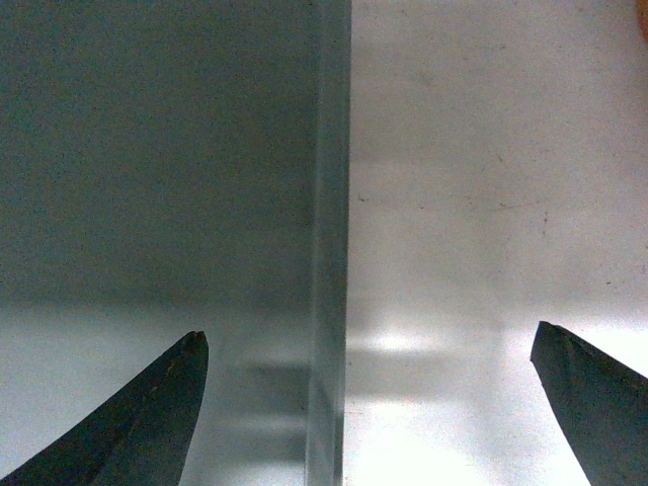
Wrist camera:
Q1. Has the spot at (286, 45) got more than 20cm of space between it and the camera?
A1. No.

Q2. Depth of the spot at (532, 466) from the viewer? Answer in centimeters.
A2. 10.8cm.

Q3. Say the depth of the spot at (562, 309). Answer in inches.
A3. 4.4in.

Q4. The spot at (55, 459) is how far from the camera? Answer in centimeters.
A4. 6.2cm.

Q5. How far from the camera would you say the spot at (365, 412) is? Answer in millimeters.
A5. 111mm.

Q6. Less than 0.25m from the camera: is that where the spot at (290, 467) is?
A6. Yes.

